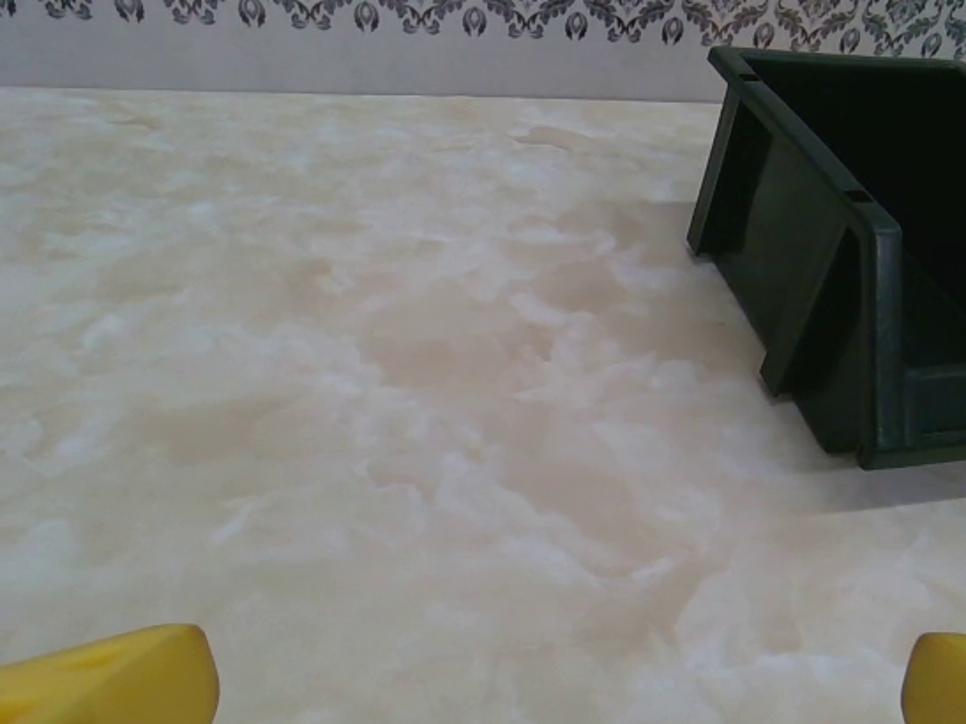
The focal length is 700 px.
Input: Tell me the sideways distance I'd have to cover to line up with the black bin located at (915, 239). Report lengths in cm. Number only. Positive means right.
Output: 16.8
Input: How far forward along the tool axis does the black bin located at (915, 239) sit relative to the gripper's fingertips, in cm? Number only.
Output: 26.0
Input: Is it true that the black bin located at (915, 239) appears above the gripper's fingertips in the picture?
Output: yes
